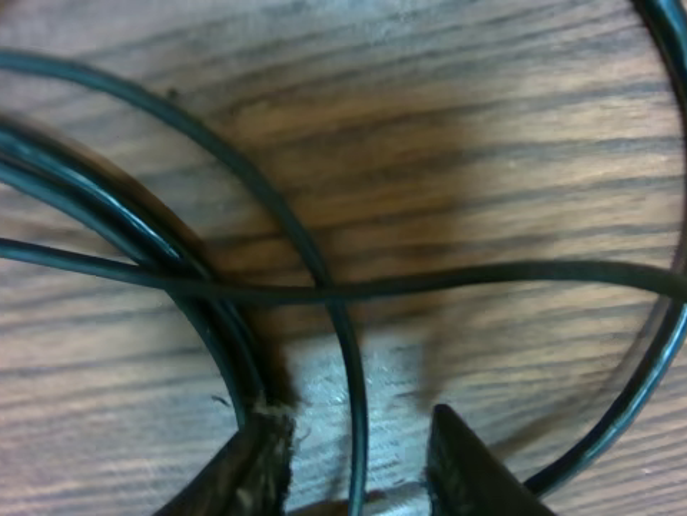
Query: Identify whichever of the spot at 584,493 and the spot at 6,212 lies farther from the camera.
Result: The spot at 584,493.
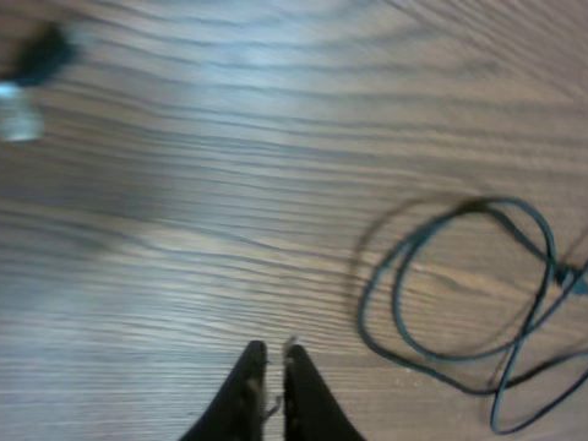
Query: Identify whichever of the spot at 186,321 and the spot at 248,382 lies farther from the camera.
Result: The spot at 186,321.
